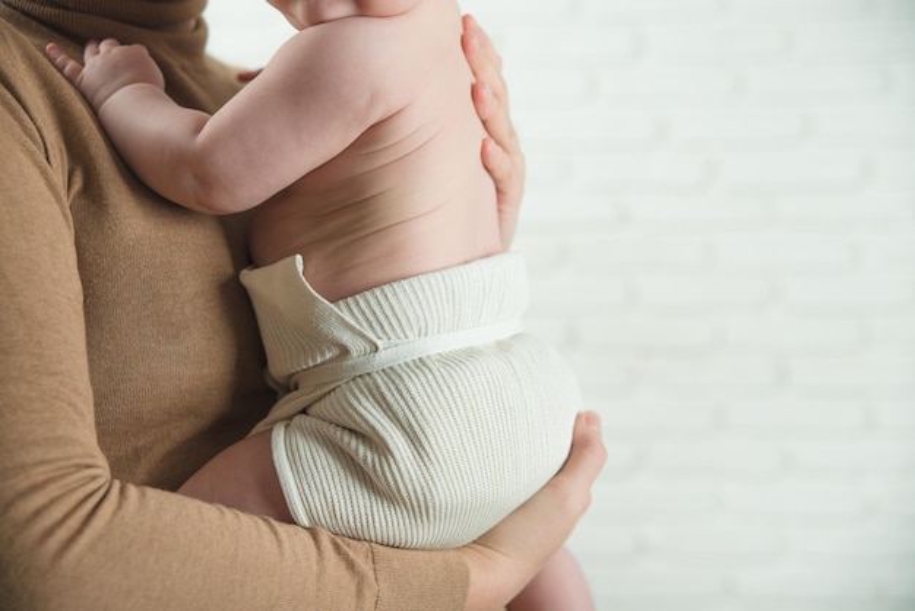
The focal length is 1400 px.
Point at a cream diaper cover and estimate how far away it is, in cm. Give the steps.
Pixel: (411, 402)
Edge pixels: (268, 367), (569, 437)
Size in the image = √((569 − 268)² + (437 − 367)²) = 309 px
Actual size ≈ 21.0 cm
Depth = focal length × actual size / size in the image = 1400 × 21.0 / 309 = 95.1 cm
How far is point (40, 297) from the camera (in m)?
0.80
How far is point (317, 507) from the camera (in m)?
0.91
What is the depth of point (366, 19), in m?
0.94
